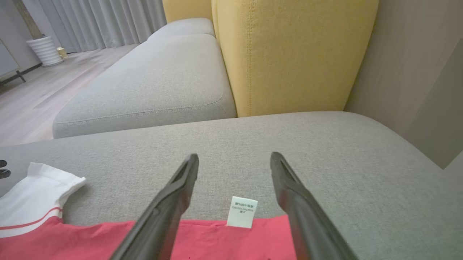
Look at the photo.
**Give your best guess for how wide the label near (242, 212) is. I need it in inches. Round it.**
About 1 in across.

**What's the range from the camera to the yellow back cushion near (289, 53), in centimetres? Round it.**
Close to 38 cm.

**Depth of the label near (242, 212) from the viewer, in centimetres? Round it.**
I'd say 18 cm.

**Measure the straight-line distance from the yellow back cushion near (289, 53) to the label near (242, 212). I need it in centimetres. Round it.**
They're about 35 cm apart.

